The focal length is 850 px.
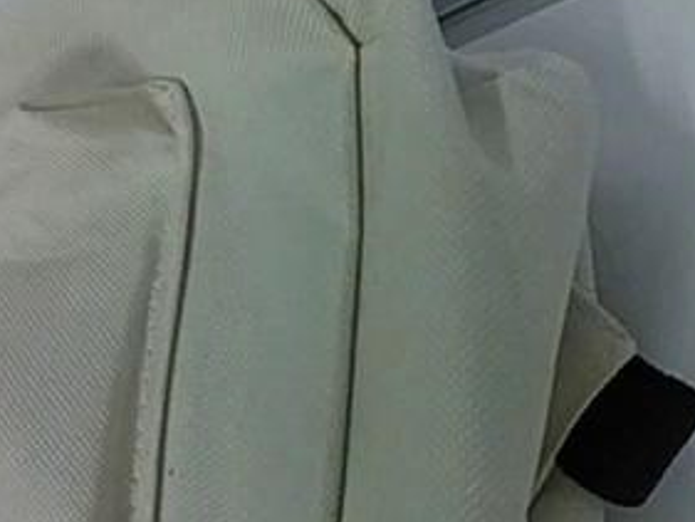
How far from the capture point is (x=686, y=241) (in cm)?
19.3

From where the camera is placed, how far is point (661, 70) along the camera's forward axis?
21.7 centimetres

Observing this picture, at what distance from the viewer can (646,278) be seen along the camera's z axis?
19.6 cm

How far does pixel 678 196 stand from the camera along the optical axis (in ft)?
0.654

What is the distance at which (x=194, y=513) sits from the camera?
0.153 metres

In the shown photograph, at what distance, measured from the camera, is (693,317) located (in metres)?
0.185

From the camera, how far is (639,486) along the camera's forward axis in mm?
161

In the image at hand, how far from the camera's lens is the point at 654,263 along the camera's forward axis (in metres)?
0.197

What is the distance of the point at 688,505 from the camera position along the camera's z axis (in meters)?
0.168
